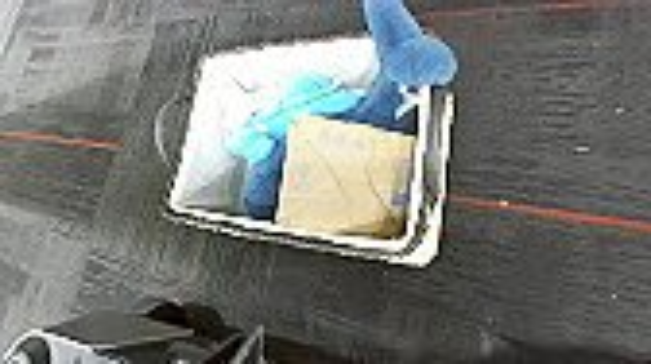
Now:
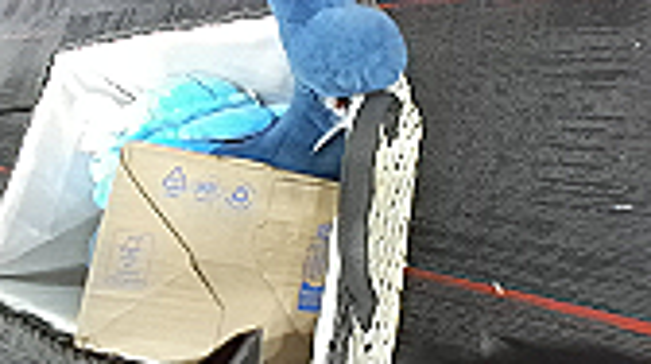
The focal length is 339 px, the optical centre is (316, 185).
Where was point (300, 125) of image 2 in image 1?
[381, 103]
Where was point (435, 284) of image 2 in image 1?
[463, 204]
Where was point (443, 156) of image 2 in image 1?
[468, 122]
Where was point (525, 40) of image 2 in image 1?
[523, 42]
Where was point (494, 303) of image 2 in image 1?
[501, 213]
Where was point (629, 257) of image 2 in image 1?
[583, 179]
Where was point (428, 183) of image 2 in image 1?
[457, 141]
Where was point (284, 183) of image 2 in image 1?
[382, 137]
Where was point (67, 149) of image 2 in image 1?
[212, 125]
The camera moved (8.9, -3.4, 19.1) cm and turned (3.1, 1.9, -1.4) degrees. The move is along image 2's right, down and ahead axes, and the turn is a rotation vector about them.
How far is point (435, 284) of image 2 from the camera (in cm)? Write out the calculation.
Same point in image 1: (463, 204)
Lens distortion: small
Corrected for the turn = (463, 204) rotated by (-3.1, -1.9, 1.4) degrees = (450, 226)
Shift in y = 226 - 284 = -58 px
Pixels from centre = 226 - 185 = 41 px
Depth = (focal length * move down - pixels from centre * move ahead) / shift = (339 * (-3.4) - 41 * 19.1) / (-58) = (-1152.6 - 783.1) / (-58) = -1935.7 / (-58) = 33.4 cm
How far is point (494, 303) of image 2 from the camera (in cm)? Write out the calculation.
Same point in image 1: (501, 213)
Lens distortion: small
Corrected for the turn = (501, 213) rotated by (-3.1, -1.9, 1.4) degrees = (487, 235)
Shift in y = 235 - 303 = -68 px
Pixels from centre = 235 - 185 = 50 px
Depth = (focal length * move down - pixels from centre * move ahead) / shift = (339 * (-3.4) - 50 * 19.1) / (-68) = (-1152.6 - 955) / (-68) = -2107.6 / (-68) = 31.0 cm
